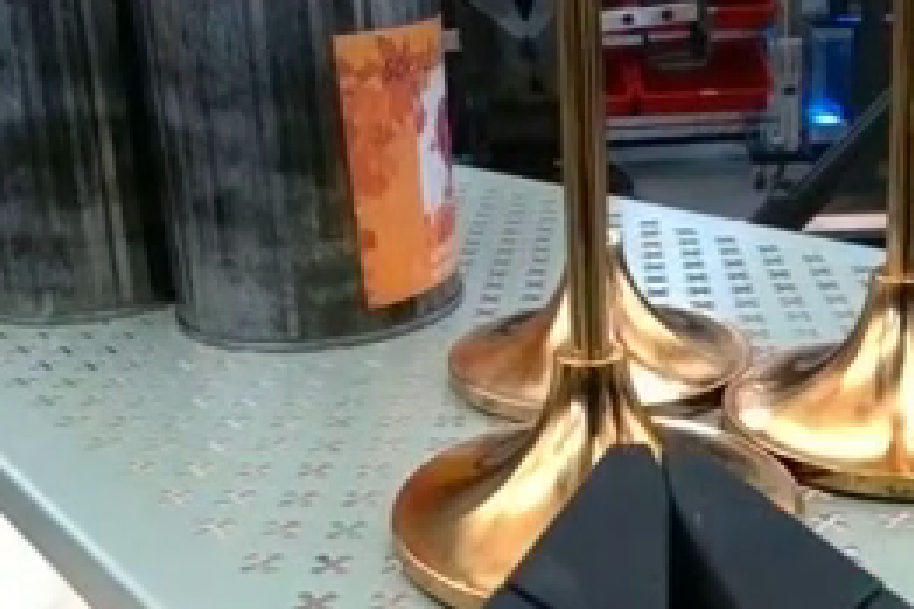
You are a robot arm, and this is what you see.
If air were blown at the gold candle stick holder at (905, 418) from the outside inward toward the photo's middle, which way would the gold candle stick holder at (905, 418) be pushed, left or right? Left
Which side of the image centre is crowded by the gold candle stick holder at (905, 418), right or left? Right
